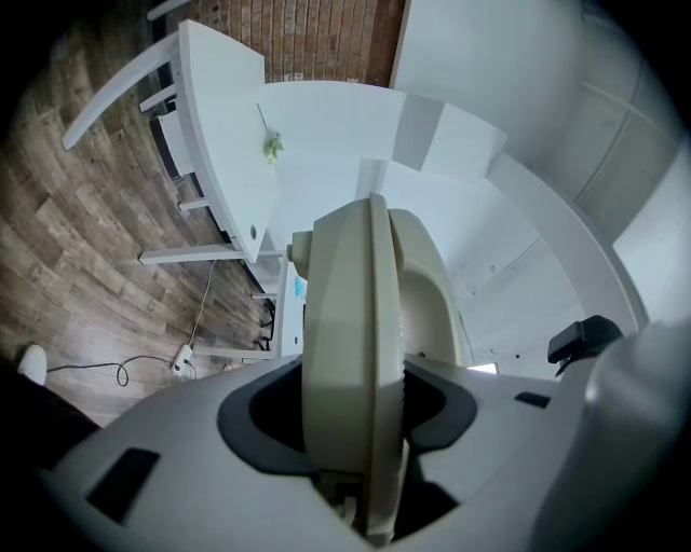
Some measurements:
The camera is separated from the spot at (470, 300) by 72.7 inches.
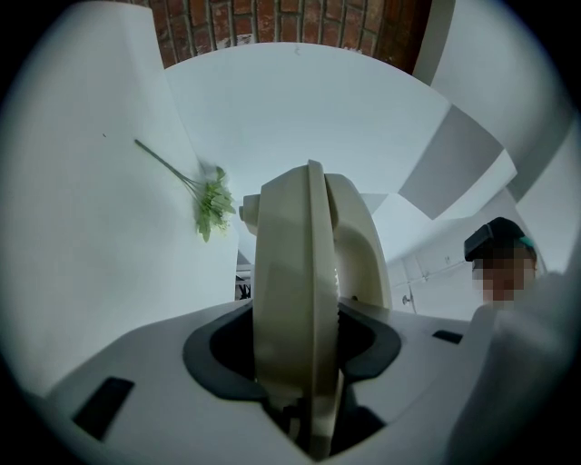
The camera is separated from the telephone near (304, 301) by 3.0 inches.
